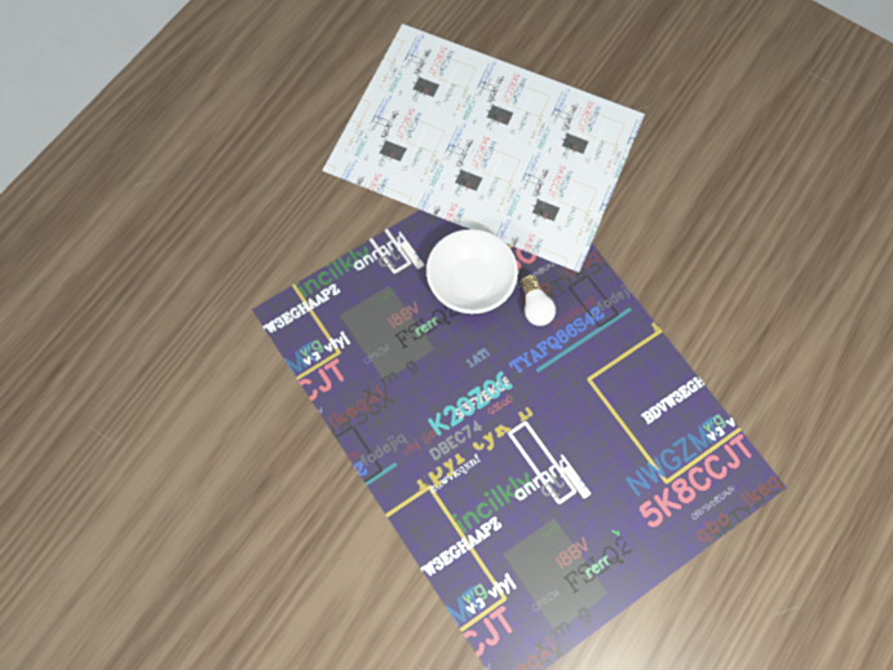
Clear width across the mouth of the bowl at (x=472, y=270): 8.6 centimeters
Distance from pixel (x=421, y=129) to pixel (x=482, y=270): 18.3 centimeters
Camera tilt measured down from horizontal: 70°
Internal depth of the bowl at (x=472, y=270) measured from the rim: 2.0 centimeters
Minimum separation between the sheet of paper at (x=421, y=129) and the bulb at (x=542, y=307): 3.3 centimeters
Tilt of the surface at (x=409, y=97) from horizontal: 0°
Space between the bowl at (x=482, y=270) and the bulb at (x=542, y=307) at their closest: 0.7 centimeters
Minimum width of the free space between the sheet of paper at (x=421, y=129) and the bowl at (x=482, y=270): 2.1 centimeters
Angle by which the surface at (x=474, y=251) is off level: 35°
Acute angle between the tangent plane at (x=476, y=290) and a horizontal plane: 0°
